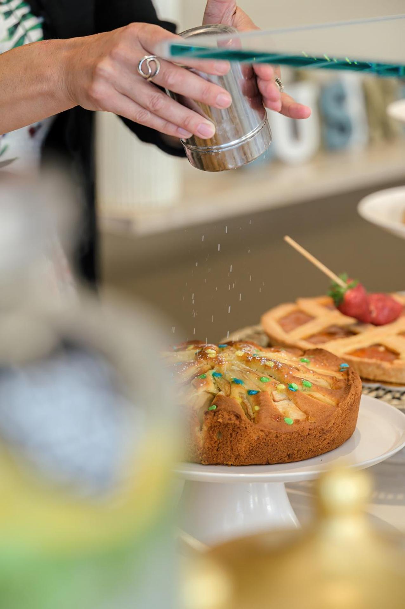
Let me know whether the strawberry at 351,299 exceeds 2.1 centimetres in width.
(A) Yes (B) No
(A) Yes
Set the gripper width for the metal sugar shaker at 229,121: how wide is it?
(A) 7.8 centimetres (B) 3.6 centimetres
(A) 7.8 centimetres
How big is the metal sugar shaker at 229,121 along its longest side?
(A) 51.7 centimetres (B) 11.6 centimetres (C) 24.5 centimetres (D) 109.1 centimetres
(B) 11.6 centimetres
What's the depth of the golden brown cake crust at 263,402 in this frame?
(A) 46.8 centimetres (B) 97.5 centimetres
(B) 97.5 centimetres
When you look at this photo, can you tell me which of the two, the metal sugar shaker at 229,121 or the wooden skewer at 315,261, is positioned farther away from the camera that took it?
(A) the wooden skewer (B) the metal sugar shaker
(A) the wooden skewer
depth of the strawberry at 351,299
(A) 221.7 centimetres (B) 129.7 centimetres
(B) 129.7 centimetres
